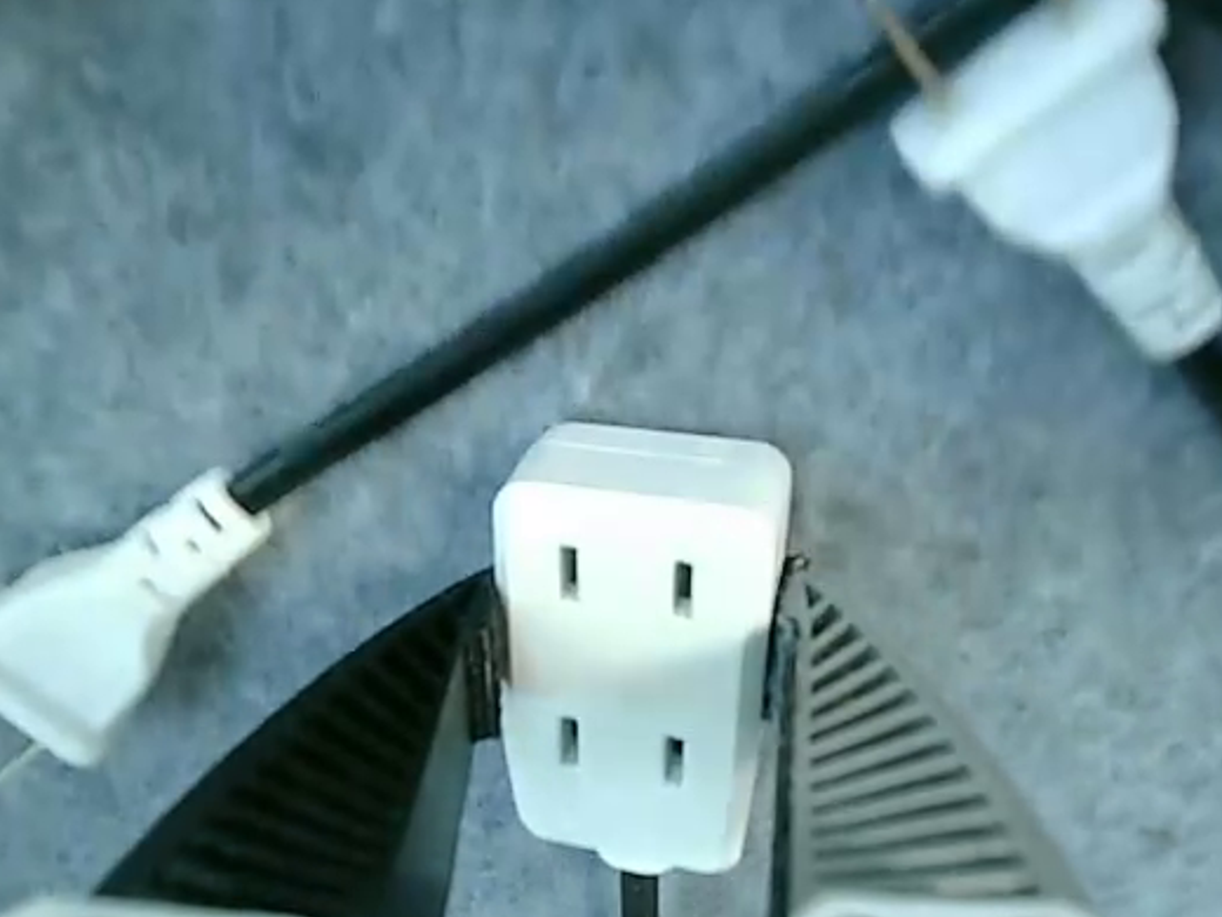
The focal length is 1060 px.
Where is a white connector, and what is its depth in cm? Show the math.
Location: (640, 539)
Edge pixels: (509, 638), (763, 664)
Apparent span = sqrt((763 - 509)**2 + (664 - 638)**2) = 255 px
True span ~ 3.1 cm
Depth = focal length * true span / apparent span = 1060 * 3.1 / 255 = 12.9 cm
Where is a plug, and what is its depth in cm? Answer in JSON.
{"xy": [1053, 128], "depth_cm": 11.8}
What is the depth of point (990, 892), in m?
0.083
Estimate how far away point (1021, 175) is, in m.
0.121
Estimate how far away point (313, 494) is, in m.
0.150
